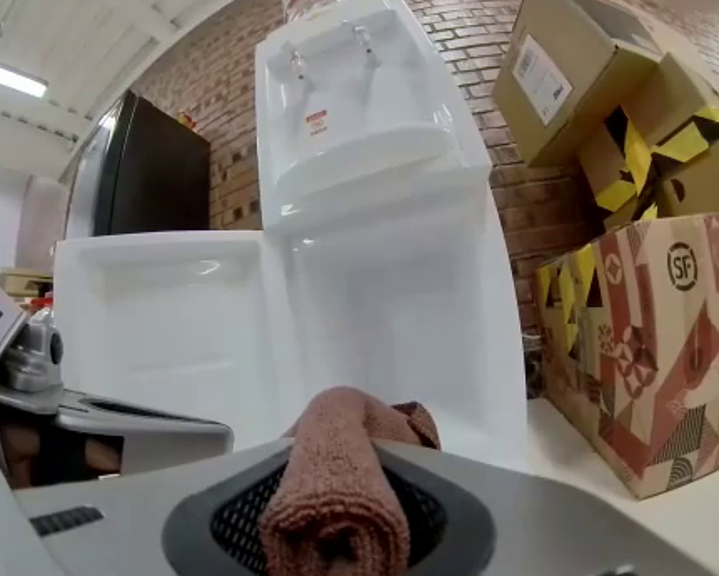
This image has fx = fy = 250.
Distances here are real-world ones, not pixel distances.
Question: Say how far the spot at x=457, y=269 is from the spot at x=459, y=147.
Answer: 9.2 in.

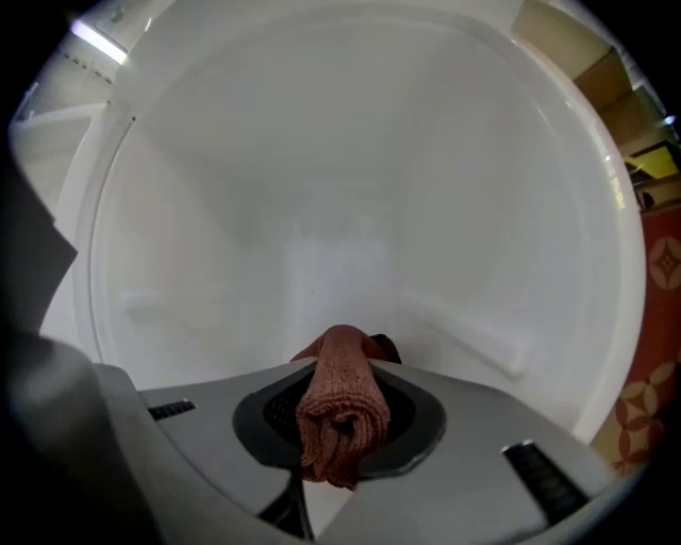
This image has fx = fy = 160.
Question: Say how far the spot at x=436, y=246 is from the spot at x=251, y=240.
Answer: 8.7 in.

